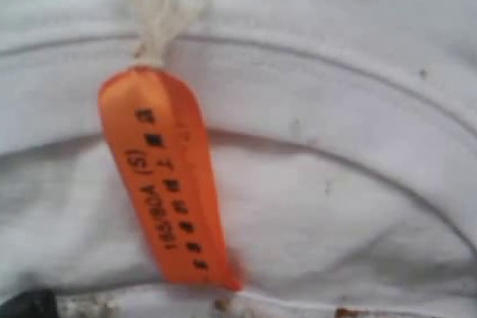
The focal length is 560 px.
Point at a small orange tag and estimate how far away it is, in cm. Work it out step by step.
Position in the image: (157, 136)
Edge pixels: (129, 195), (212, 170)
Size in pixels = √((212 - 129)² + (195 - 170)²) = 87 px
Real size ≈ 1.6 cm
Distance = focal length · real size / size in pixels = 560 · 1.6 / 87 = 10.3 cm
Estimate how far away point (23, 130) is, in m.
0.109
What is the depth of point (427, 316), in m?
0.129
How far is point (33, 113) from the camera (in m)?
0.109
